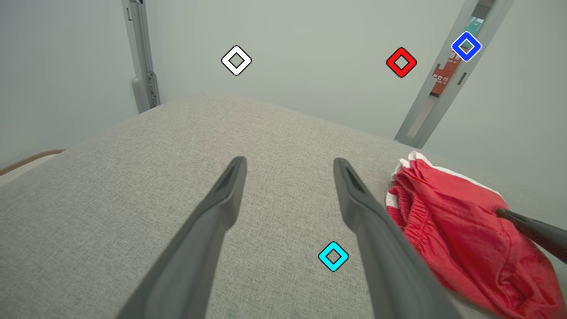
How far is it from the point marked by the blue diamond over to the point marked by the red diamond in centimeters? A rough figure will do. 16 centimeters
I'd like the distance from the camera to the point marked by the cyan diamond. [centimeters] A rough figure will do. 21 centimeters
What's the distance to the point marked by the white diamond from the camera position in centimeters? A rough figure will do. 75 centimeters
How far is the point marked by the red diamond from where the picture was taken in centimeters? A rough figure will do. 61 centimeters
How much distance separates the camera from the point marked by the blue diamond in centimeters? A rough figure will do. 55 centimeters
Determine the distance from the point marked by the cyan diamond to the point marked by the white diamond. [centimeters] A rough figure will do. 72 centimeters
